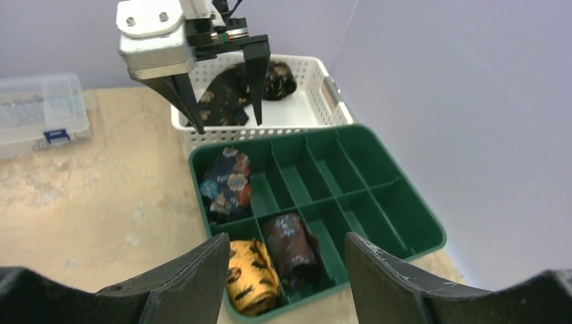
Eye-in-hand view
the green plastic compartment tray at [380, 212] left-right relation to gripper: right
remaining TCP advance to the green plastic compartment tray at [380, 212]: 185 millimeters
